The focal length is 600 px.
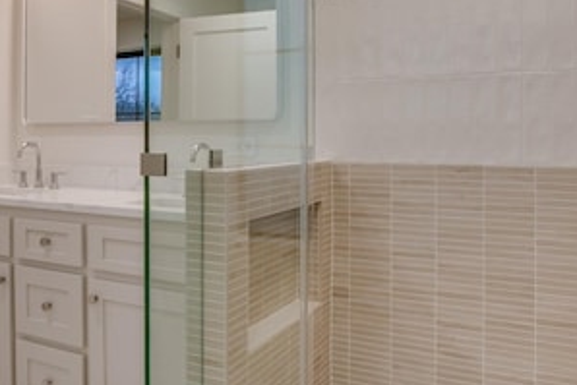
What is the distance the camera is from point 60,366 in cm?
206

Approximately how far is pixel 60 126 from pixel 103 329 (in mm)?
1134

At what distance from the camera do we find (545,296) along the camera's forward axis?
2.01m

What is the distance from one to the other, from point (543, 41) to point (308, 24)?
71cm

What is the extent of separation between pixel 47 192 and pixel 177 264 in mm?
1409

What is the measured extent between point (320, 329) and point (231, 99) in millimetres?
948

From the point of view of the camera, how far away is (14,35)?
109 inches

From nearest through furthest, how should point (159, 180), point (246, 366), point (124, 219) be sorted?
point (159, 180) < point (246, 366) < point (124, 219)

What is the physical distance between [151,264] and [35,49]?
6.14ft

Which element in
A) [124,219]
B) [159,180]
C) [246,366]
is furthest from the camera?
[124,219]

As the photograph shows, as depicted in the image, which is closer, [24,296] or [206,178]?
[206,178]

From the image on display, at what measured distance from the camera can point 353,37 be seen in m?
2.19

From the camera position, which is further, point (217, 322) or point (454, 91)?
point (454, 91)

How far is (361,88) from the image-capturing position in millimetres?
2192

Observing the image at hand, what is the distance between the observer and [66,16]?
263 cm

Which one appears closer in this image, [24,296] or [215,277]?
[215,277]

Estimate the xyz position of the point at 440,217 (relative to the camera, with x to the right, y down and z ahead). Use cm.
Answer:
(48, 8, 211)

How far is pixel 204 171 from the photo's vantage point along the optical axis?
4.84 feet

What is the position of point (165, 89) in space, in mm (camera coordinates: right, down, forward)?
(-310, -257, 1444)

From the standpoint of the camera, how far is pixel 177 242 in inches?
55.6

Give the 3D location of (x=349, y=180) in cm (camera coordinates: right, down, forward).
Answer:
(20, -5, 220)

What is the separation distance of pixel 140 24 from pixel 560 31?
1481 millimetres

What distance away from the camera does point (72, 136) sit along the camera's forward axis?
8.68ft
